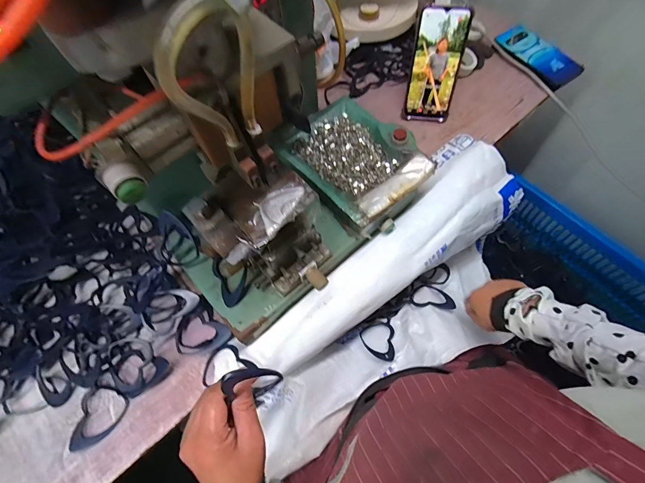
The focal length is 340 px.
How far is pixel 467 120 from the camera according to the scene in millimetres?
607

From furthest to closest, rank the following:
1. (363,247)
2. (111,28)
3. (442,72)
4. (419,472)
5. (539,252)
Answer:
(539,252), (442,72), (363,247), (419,472), (111,28)

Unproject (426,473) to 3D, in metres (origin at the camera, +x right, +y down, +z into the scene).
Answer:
(0.070, 0.155, 0.225)

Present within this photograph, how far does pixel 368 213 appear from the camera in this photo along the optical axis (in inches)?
17.82

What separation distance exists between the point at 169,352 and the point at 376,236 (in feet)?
1.079

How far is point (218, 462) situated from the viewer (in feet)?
0.902

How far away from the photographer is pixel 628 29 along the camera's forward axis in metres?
0.754

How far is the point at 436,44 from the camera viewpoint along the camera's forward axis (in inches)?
20.77

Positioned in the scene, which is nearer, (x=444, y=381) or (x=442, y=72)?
(x=444, y=381)

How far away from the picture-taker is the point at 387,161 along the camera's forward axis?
0.495 metres

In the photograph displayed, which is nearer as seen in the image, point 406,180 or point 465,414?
point 465,414

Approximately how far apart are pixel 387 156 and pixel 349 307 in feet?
0.750

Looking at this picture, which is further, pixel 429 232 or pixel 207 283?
pixel 429 232

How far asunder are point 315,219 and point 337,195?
0.046 meters

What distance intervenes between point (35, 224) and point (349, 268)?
44.9 centimetres

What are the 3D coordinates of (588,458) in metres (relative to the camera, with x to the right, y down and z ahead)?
(0.149, 0.122, 0.189)

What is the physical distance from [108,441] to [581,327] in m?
0.571

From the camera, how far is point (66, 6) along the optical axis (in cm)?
14.7

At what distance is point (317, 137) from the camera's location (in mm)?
507

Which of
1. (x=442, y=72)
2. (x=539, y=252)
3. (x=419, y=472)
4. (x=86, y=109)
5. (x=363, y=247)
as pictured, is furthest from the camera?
(x=539, y=252)

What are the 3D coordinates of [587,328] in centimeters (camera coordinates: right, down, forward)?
(28.5, 9.4, 36.3)

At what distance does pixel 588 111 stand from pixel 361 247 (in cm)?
97.7

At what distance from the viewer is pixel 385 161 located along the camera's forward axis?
0.495 metres
